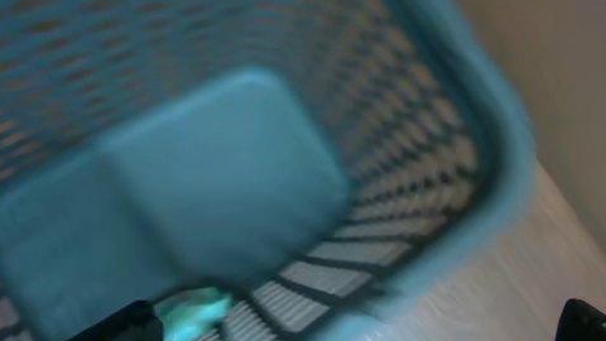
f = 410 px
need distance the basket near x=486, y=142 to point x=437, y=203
7.2 centimetres
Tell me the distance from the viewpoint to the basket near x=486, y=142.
27.8 centimetres
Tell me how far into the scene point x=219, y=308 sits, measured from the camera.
38.0 centimetres
